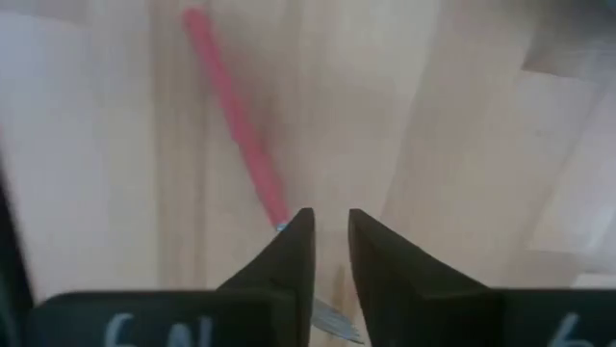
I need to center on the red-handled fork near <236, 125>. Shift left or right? left
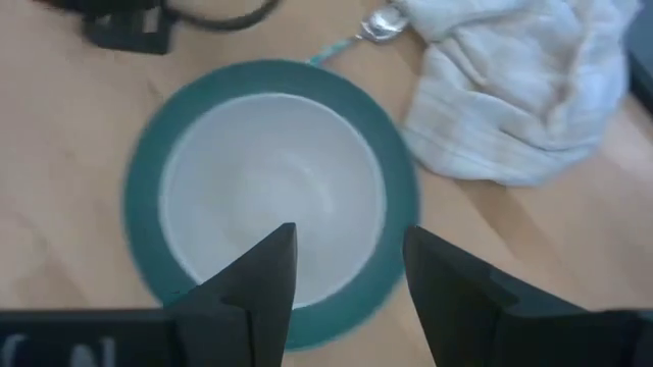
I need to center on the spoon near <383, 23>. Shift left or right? right
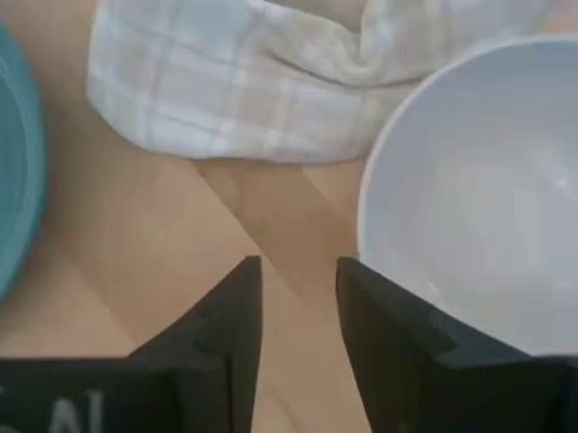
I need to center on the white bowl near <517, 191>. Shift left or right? right
